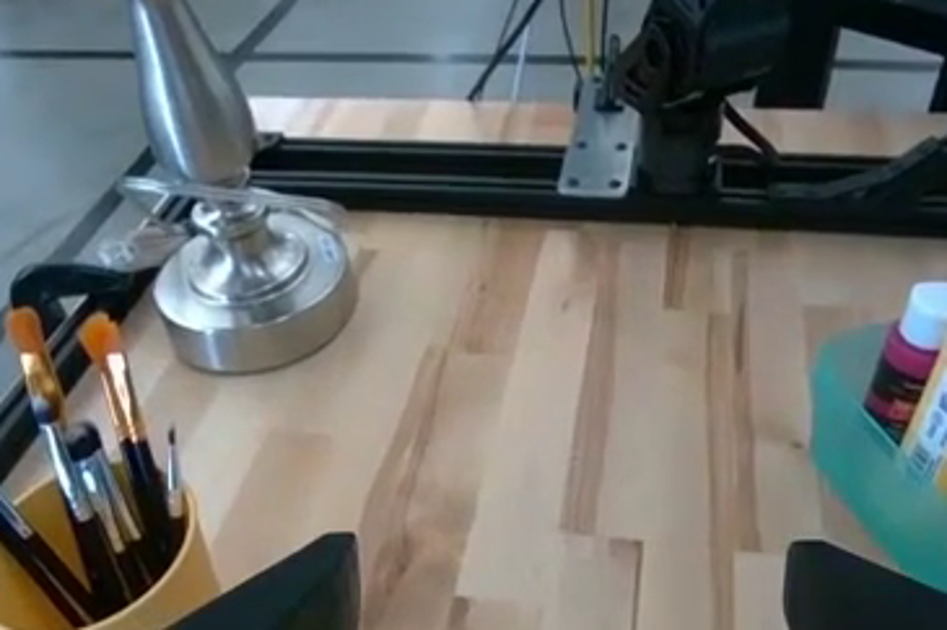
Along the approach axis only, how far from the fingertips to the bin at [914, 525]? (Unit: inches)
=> 9.5 inches
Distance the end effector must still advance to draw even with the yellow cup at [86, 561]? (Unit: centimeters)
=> 20.0 centimeters
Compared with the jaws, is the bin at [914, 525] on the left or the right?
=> right
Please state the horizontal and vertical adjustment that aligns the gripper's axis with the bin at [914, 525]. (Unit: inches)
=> 6.9 inches to the right, 4.5 inches down
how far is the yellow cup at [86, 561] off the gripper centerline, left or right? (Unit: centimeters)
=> 17.6 centimeters to the left
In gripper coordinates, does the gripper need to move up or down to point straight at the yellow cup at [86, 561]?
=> down
